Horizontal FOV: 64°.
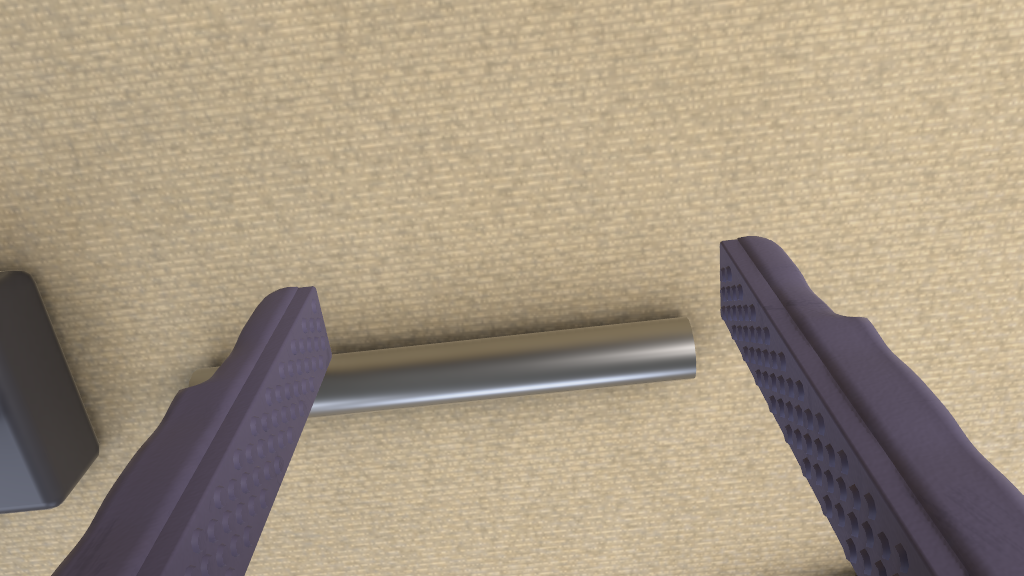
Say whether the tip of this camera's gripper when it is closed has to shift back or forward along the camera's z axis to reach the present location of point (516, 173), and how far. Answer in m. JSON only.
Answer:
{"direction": "forward", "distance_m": 0.205}

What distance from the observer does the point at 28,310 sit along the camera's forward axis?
38.1cm

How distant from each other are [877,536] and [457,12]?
297 millimetres

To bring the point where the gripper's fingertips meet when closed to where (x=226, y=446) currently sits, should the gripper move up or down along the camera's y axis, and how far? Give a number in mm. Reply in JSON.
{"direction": "down", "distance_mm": 20}

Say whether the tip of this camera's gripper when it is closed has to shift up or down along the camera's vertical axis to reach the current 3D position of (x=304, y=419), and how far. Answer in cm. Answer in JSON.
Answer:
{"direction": "down", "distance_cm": 2.2}

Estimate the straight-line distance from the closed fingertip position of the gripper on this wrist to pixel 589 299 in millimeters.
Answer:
234

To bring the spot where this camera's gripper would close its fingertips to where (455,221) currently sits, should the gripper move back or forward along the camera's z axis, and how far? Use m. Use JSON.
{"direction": "forward", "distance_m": 0.214}

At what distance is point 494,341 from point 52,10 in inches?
9.33

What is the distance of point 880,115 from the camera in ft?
1.189

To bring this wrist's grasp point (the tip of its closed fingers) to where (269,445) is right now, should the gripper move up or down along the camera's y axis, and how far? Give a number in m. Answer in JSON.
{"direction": "down", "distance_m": 0.023}

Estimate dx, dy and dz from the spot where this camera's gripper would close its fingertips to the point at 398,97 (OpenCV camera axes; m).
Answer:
(-0.051, -0.086, 0.191)

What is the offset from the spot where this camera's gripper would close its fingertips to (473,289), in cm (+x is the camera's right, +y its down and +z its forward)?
(-2.0, -0.2, 22.9)

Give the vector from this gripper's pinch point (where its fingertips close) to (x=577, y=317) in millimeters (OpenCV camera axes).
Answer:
(31, 12, 235)

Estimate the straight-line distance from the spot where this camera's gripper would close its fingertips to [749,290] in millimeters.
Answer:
47

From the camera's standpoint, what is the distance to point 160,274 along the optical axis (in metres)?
0.393

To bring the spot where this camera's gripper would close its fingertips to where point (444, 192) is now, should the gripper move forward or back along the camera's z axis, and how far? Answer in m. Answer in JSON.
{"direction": "forward", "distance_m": 0.209}

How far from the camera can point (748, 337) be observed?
0.144m

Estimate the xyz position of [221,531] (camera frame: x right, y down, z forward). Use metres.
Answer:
(-0.039, 0.033, 0.110)

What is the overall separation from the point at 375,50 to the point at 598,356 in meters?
0.168

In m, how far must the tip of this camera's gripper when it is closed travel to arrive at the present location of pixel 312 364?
0.043
